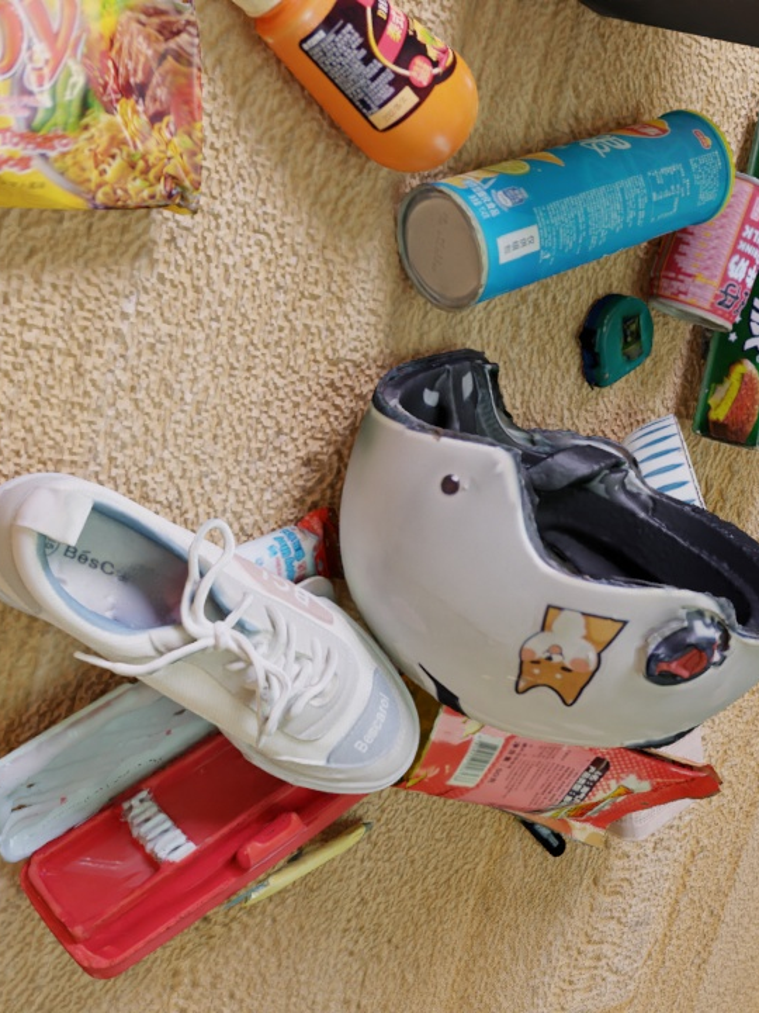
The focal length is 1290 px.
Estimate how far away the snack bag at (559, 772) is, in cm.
80.8
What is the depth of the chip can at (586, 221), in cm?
73.9
